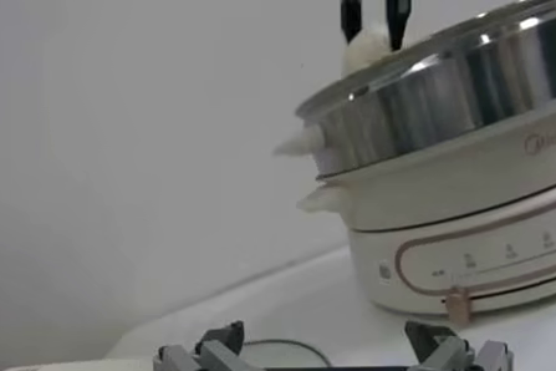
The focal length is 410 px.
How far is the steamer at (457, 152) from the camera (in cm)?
30.6
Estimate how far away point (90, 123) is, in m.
0.687
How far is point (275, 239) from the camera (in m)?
0.759
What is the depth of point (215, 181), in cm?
72.8
